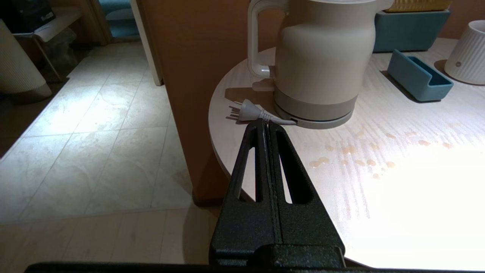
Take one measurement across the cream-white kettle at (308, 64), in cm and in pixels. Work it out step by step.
Physical span ≈ 18.2 cm
Opposite edges: (248, 64), (367, 64)
Apparent span = 367 - 248 = 119 px
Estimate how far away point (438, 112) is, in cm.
44.8
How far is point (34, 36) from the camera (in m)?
1.806
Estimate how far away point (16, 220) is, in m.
1.204
